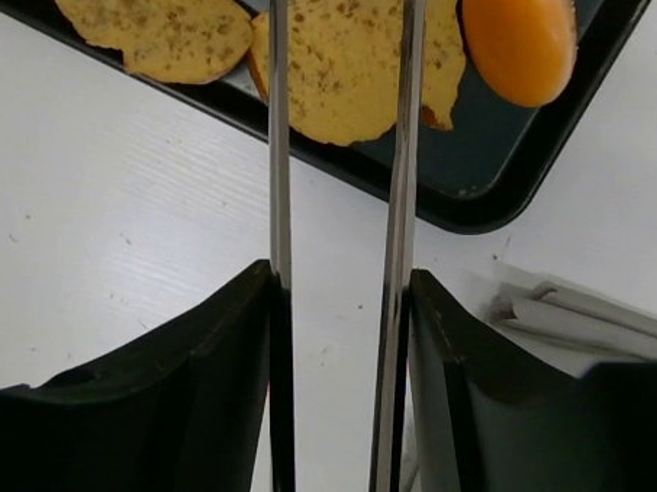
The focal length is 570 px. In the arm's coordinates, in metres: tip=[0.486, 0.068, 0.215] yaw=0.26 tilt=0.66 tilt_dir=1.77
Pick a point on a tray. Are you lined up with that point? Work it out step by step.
Tray: pixel (490, 180)
Going straight down, the gripper lands at: (340, 172)
Gap right in the image ~ 0.091 m
Gap up in the image ~ -0.009 m
Image right, in the arm's axes = (cos(yaw), sin(yaw)) = (cos(0.26), sin(0.26)) = (0.966, 0.257)
Image up, in the arm's axes = (-sin(yaw), cos(yaw)) = (-0.257, 0.966)
Move = gap right * image right + gap up * image up = 0.091 * (0.966, 0.257) + (-0.009) * (-0.257, 0.966) = (0.090, 0.015) m
Goal = tip + move = (0.486, 0.068) + (0.090, 0.015) = (0.576, 0.083) m
Distance to move = sqrt(0.090**2 + 0.015**2) = 0.091 m
Lined up (within 0.02 m)? 0.091 >= 0.02, so no
